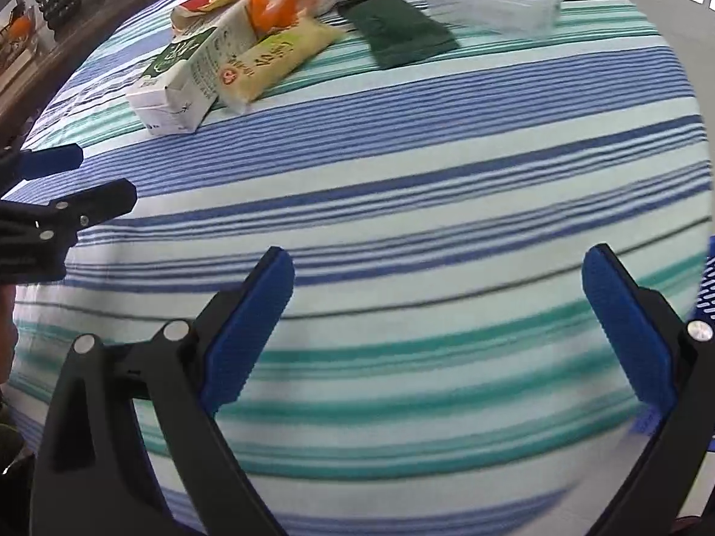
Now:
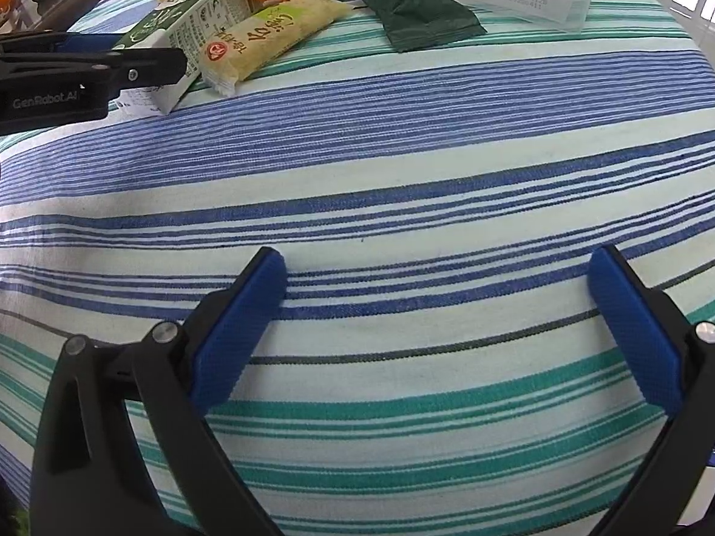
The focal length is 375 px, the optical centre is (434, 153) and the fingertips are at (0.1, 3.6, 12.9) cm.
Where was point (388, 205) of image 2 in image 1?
[371, 195]
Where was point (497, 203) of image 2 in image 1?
[457, 191]
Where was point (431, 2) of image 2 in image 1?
[409, 22]
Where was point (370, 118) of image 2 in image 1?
[358, 126]
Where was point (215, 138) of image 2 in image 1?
[231, 149]
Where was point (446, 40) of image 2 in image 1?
[423, 56]
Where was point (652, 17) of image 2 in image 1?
[622, 18]
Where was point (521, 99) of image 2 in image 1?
[486, 103]
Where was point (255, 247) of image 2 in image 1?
[265, 238]
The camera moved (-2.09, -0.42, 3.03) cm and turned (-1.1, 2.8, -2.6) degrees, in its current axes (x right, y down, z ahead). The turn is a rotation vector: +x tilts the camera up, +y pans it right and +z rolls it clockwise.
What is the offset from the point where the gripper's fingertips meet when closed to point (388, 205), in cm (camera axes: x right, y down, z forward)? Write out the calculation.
In image 1: (371, 195)
Lens distortion: small
With the camera's turn undone = (371, 195) rotated by (1.1, -2.8, 2.6) degrees = (350, 185)
Parallax in x = 350 − 388 = -38 px
Pixels from centre = 350 − 434 = -84 px
Depth = (focal length × move right − pixels from centre × move ahead) / parallax = (375 × (-2.09) − (-84) × 3.03) / (-38) = (-783.75 − (-254.52)) / (-38) = -529.23 / (-38) = 13.9 cm
Right of the camera = (x − centre x) × depth / focal length = (388 − 434) × 13.9 / 375 = -1.7 cm
Down from the camera = (y − centre y) × depth / focal length = (205 − 153) × 13.9 / 375 = 1.9 cm
Offset = (right, down, depth) − fingertips = (-1.7, 1.9, 13.9) − (0.1, 3.6, 12.9) = (-1.8, -1.7, 1.0) cm
Between the fingers? maybe
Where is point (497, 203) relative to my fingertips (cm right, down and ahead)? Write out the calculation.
In image 1: (457, 191)
Lens distortion: small
With the camera's turn undone = (457, 191) rotated by (1.1, -2.8, 2.6) degrees = (437, 184)
Parallax in x = 437 − 497 = -60 px
Pixels from centre = 437 − 434 = 3 px
Depth = (focal length × move right − pixels from centre × move ahead) / parallax = (375 × (-2.09) − 3 × 3.03) / (-60) = (-783.75 − 9.09) / (-60) = -792.84 / (-60) = 13.2 cm
Right of the camera = (x − centre x) × depth / focal length = (497 − 434) × 13.2 / 375 = 2.2 cm
Down from the camera = (y − centre y) × depth / focal length = (203 − 153) × 13.2 / 375 = 1.8 cm
Offset = (right, down, depth) − fingertips = (2.2, 1.8, 13.2) − (0.1, 3.6, 12.9) = (2.1, -1.8, 0.3) cm
Between the fingers? maybe
